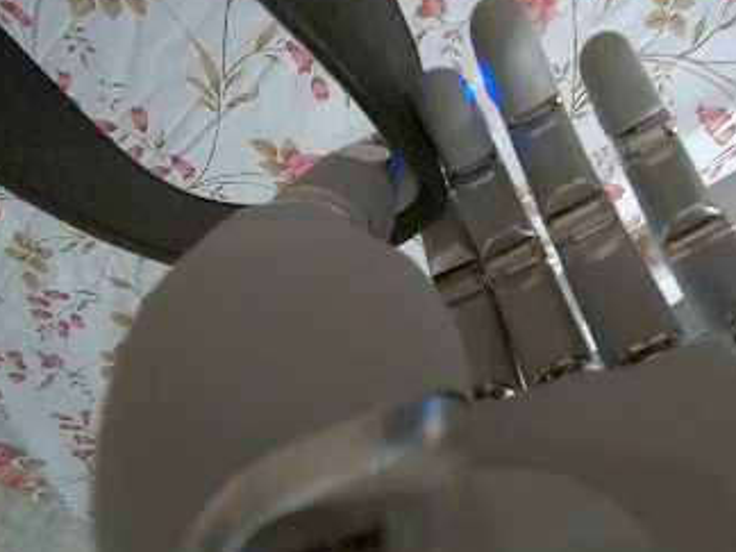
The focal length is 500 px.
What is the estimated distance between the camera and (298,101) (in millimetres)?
496

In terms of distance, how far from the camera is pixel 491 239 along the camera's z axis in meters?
0.117

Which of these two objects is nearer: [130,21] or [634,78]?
[634,78]

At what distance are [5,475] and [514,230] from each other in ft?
2.974

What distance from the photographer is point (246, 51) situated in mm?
478

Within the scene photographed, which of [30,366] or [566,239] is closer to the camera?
[566,239]

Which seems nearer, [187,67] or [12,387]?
[187,67]

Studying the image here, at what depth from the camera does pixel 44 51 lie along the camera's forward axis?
498mm

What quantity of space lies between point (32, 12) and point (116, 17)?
2.67 inches

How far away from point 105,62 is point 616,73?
502 mm

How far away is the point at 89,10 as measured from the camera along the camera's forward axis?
476mm

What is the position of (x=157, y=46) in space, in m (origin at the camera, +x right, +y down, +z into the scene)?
(-0.182, -0.190, 0.485)

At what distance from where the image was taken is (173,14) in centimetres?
47.0

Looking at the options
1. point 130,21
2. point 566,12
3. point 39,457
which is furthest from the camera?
point 39,457

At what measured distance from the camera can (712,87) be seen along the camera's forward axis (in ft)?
1.434

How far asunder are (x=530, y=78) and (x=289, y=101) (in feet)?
1.373

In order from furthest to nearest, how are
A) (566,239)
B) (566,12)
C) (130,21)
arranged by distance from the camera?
(130,21)
(566,12)
(566,239)

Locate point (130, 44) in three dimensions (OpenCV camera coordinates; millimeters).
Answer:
(-205, -191, 487)

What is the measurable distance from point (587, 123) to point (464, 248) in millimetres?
422

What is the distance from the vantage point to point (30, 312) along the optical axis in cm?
65.6

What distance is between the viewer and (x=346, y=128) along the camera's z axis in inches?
19.87

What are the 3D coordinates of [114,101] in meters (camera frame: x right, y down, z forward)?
(-0.230, -0.152, 0.516)

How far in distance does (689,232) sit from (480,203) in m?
0.047
